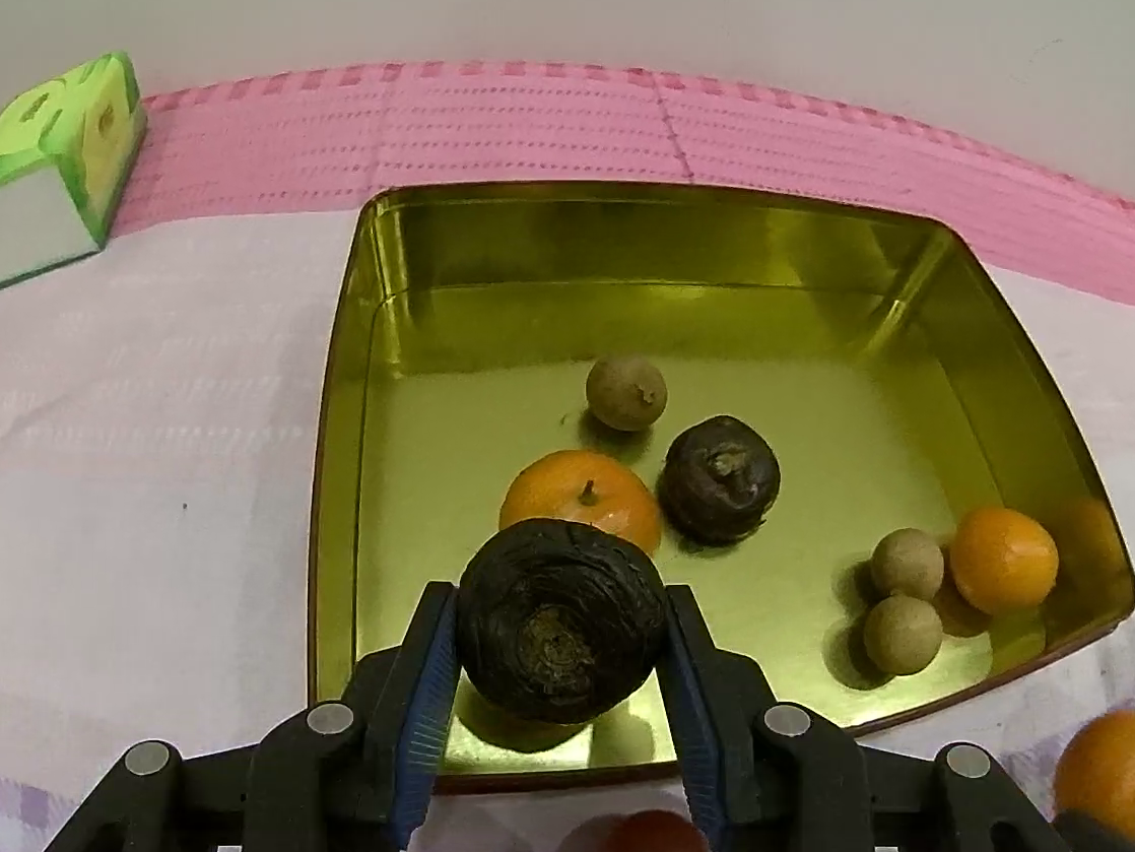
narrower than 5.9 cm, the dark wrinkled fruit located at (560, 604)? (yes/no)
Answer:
Yes.
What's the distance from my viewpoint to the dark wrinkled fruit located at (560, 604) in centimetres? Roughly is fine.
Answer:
Approx. 10 cm.
